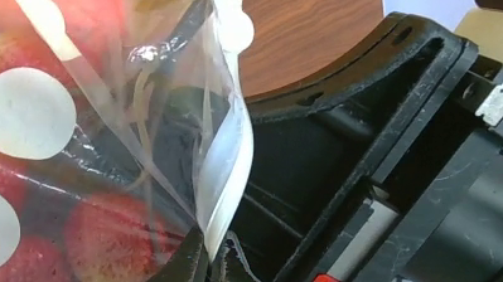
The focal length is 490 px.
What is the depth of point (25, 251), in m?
0.16
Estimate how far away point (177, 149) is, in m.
0.15
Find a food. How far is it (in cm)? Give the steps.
Pixel: (100, 243)
Endpoints: (77, 277), (146, 209)
Size in pixels = √((146 - 77)² + (277 - 209)²) = 97 px
Actual size ≈ 3.1 cm
Distance from the camera = focal length × actual size / size in pixels = 490 × 3.1 / 97 = 15.7 cm
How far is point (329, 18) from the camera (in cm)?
57.4
